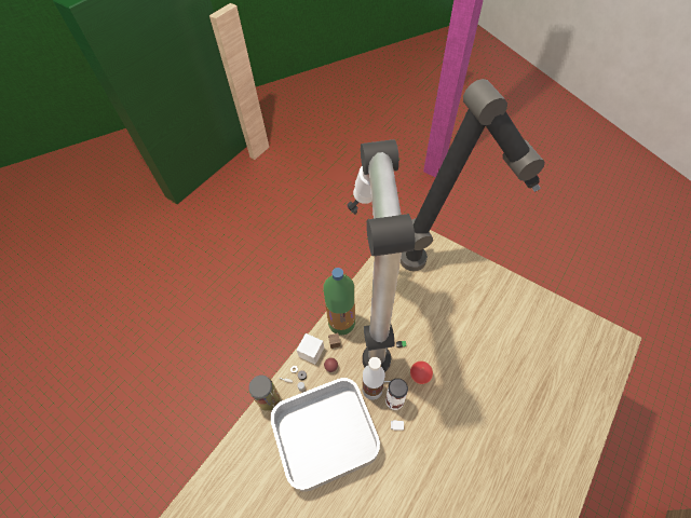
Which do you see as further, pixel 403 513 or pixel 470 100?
pixel 403 513

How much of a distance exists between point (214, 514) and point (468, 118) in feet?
3.876

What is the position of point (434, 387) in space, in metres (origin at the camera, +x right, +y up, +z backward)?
(0.264, -0.382, -1.233)

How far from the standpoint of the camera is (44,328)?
2.081 m

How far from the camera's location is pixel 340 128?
2.854 m

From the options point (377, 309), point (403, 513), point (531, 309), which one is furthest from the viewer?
point (531, 309)

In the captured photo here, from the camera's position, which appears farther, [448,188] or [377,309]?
[448,188]

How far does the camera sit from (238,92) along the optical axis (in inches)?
90.63

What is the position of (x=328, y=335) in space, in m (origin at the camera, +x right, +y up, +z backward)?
(-0.052, -0.237, -1.295)

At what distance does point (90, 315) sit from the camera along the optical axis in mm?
2114

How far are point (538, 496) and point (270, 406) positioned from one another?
29.22 inches

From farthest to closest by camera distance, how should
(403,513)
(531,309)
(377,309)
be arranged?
(531,309)
(403,513)
(377,309)

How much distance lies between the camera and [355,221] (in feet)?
7.886

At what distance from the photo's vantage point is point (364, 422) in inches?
46.52

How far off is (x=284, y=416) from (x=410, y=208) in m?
1.559

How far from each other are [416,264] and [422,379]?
1.316ft

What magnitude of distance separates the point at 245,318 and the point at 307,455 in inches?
41.36

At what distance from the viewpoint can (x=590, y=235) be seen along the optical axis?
2.306 meters

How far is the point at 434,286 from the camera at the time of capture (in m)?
1.422

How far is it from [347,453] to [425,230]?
0.687m

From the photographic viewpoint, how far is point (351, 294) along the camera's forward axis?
114.7 cm

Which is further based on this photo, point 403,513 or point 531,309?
point 531,309

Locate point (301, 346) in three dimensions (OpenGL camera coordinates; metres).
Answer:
(-0.131, -0.265, -1.252)
